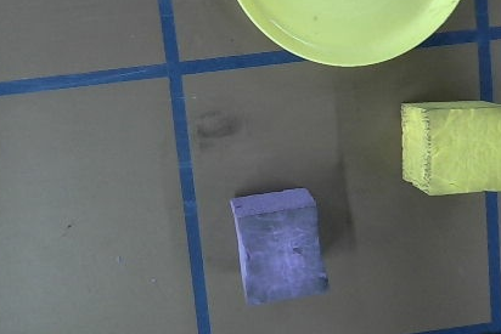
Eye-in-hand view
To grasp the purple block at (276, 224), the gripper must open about 0.054 metres.
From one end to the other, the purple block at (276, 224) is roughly 0.075 metres.
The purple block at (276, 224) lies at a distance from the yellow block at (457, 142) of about 0.134 metres.
